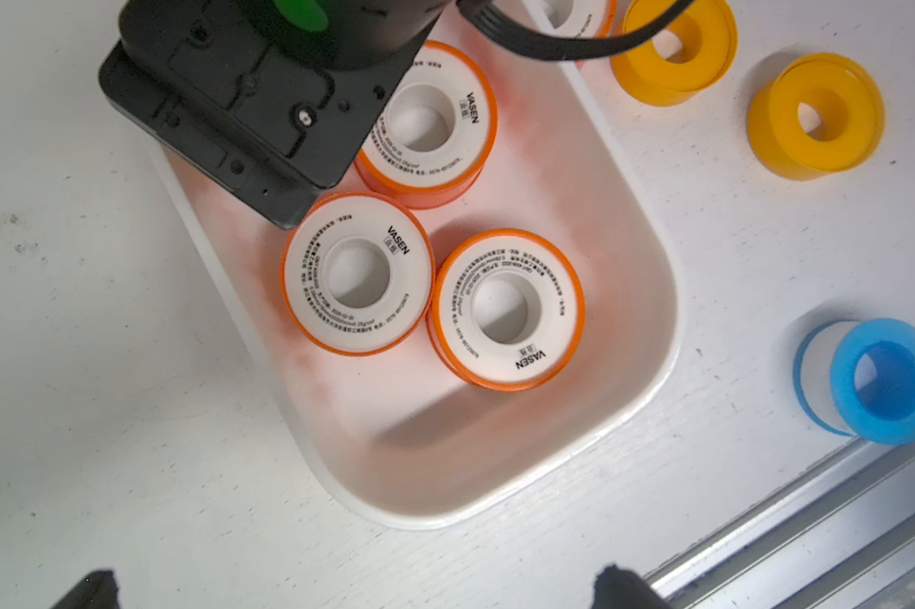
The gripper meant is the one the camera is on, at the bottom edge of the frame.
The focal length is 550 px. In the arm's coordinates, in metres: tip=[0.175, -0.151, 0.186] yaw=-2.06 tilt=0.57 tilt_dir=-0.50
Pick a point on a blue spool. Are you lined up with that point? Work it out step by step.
Blue spool: at (886, 382)
Spot straight below the gripper: (374, 439)
Error right in the image ≈ 0.247 m
Error up in the image ≈ 0.025 m
Image right, in the arm's axes = (cos(yaw), sin(yaw)) = (cos(-2.06), sin(-2.06)) = (-0.470, -0.883)
Image up, in the arm's axes = (-sin(yaw), cos(yaw)) = (0.883, -0.470)
Move = error right × image right + error up × image up = 0.247 × (-0.470, -0.883) + 0.025 × (0.883, -0.470) = (-0.094, -0.230) m
Target = tip + move = (0.175, -0.151) + (-0.094, -0.230) = (0.081, -0.381) m
Distance to move = √((-0.094)² + (-0.230)²) = 0.248 m
Lined up (within 0.02 m)? 0.248 ≥ 0.02, so no
